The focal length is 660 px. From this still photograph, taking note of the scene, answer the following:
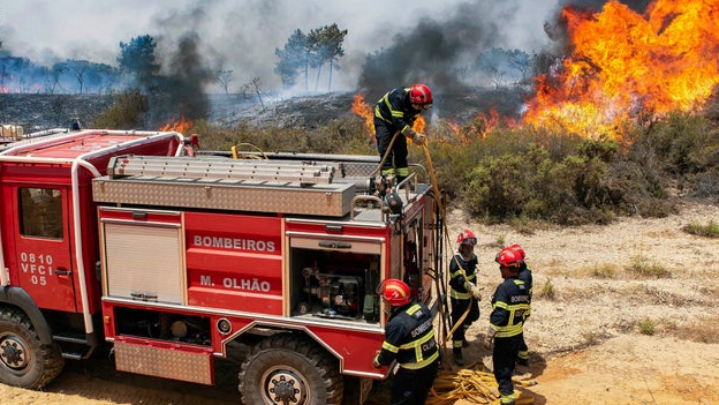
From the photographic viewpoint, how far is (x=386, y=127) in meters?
7.99

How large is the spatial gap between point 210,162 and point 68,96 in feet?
134

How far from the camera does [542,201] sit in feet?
53.5

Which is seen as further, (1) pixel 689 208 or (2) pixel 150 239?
(1) pixel 689 208

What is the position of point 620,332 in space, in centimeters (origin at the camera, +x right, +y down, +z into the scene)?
(357, 178, 924)

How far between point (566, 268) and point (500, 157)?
6298 millimetres

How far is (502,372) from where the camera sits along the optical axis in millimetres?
6948

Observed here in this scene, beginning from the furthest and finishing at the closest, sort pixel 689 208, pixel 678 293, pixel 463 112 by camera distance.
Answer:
pixel 463 112
pixel 689 208
pixel 678 293

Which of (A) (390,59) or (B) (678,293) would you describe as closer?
(B) (678,293)

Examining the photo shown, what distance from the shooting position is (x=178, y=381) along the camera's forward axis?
27.1 ft

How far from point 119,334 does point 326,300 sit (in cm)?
247

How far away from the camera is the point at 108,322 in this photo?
23.7 ft

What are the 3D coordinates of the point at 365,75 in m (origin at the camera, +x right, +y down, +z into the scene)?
(0.38, -7.82, 40.80)

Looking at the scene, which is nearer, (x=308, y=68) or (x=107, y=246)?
(x=107, y=246)

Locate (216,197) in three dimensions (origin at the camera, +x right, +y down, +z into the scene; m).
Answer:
(-1.44, -0.05, 6.59)

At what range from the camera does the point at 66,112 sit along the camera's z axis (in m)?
40.2

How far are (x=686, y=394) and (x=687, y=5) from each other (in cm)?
2401

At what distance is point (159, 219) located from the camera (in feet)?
22.4

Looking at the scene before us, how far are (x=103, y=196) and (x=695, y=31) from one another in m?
25.8

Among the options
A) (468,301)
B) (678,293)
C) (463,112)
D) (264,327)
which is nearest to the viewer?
(264,327)

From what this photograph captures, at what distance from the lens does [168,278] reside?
22.7 ft

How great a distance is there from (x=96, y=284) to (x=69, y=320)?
74cm

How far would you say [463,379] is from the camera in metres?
7.67
